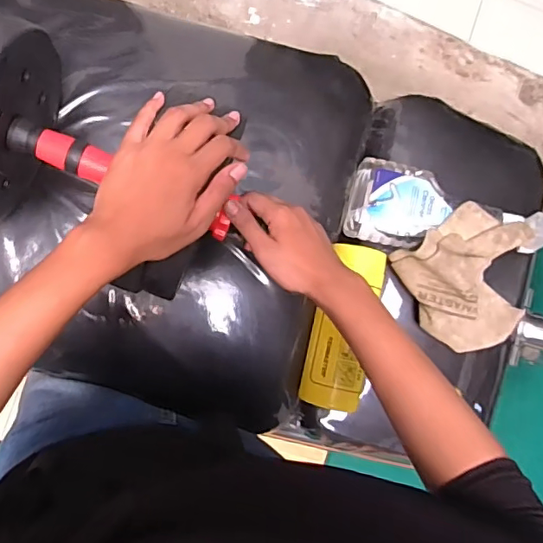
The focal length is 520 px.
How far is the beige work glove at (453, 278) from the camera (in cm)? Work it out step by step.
Edge pixels: (461, 205), (461, 354)
Real size: about 16.9 cm
Size in the image = 354 - 205 = 149 px
Distance = focal length * real size / size in the image = 520 * 16.9 / 149 = 59.0 cm
